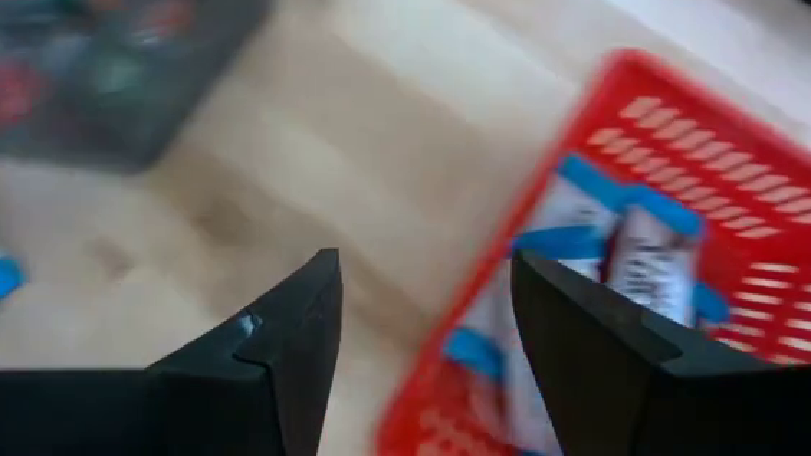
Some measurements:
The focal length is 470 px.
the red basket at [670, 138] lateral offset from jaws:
right by 0.090 m
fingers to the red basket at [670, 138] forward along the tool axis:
0.070 m
